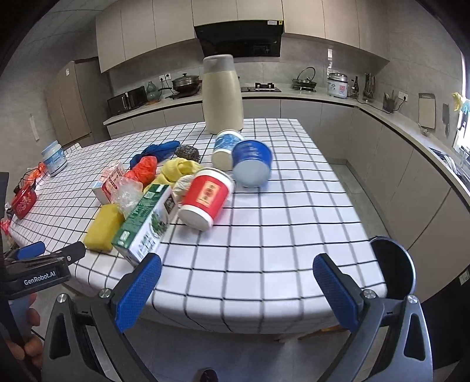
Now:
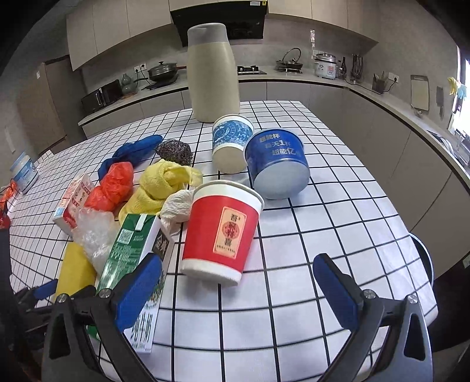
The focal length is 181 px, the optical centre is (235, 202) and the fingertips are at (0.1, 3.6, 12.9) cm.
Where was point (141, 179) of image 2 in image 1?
[162, 168]
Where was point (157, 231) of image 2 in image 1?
[168, 194]
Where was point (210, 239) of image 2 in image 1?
[196, 195]
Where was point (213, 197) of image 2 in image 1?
[202, 175]
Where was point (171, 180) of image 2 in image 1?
[182, 169]
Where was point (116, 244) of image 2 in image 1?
[142, 199]
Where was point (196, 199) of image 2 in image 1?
[194, 178]
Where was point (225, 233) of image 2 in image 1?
[205, 193]
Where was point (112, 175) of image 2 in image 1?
[142, 164]
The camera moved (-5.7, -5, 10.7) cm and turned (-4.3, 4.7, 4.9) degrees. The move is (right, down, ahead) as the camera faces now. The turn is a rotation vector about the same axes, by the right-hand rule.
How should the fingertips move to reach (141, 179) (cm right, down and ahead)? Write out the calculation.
Same point in image 1: (162, 168)
Lens distortion: too large to triangulate
Estimated depth ≈ 21.9 cm
Right of the camera ≈ -12.6 cm
Down from the camera ≈ -3.0 cm
From the fingertips = (right, down, depth) - fingertips = (-12.6, -3.0, 21.9) - (0.1, 3.6, 12.9) = (-12.7, -6.6, 9.0) cm
If I closed now, would that point be between the fingertips? no
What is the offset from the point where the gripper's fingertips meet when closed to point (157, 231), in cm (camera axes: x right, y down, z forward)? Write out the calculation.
Same point in image 1: (168, 194)
Lens distortion: small
With the camera's turn undone = (168, 194) rotated by (4.3, -4.7, -4.9) degrees = (149, 186)
Parallax in y = 186 - 231 = -45 px
Pixels from centre = 186 - 202 = -16 px
Depth = (focal length × move down - pixels from centre × move ahead) / parallax = (181 × (-5) - (-16) × 10.7) / (-45) = (-905 - (-171.2)) / (-45) = -733.8 / (-45) = 16.3 cm
Right of the camera ≈ -7.6 cm
Down from the camera ≈ 2.8 cm
From the fingertips = (right, down, depth) - fingertips = (-7.6, 2.8, 16.3) - (0.1, 3.6, 12.9) = (-7.7, -0.8, 3.4) cm
If I closed now, would that point be between the fingertips? no
